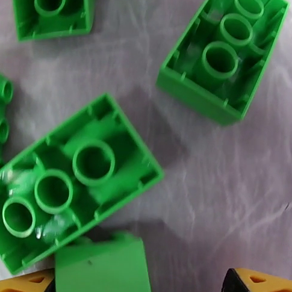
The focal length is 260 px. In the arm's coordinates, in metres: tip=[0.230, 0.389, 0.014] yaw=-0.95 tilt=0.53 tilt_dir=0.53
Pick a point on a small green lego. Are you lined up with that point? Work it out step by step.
Small green lego: pixel (102, 282)
Going straight down, the gripper lands at: (150, 283)
Offset right in the image ≈ -0.016 m
Offset up in the image ≈ 0.008 m
Image right, in the arm's axes = (cos(yaw), sin(yaw)) = (cos(-0.95), sin(-0.95)) = (0.582, -0.813)
Image up, in the arm's axes = (-sin(yaw), cos(yaw)) = (0.813, 0.582)
Move = offset right × image right + offset up × image up = -0.016 × (0.582, -0.813) + 0.008 × (0.813, 0.582) = (-0.003, 0.018) m
Target = tip + move = (0.230, 0.389) + (-0.003, 0.018) = (0.227, 0.407) m
Length of the move = √((-0.003)² + 0.018²) = 0.018 m
Lined up (within 0.02 m)? 0.018 < 0.02, so yes
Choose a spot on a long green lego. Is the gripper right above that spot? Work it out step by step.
Long green lego: pixel (63, 183)
Going straight down, the gripper lands at: (150, 283)
Offset right in the image ≈ -0.030 m
Offset up in the image ≈ 0.040 m
Image right, in the arm's axes = (cos(yaw), sin(yaw)) = (cos(-0.95), sin(-0.95)) = (0.582, -0.813)
Image up, in the arm's axes = (-sin(yaw), cos(yaw)) = (0.813, 0.582)
Move = offset right × image right + offset up × image up = -0.030 × (0.582, -0.813) + 0.040 × (0.813, 0.582) = (0.015, 0.048) m
Target = tip + move = (0.230, 0.389) + (0.015, 0.048) = (0.245, 0.437) m
Length of the move = √(0.015² + 0.048²) = 0.050 m
Lined up (within 0.02 m)? 0.050 ≥ 0.02, so no
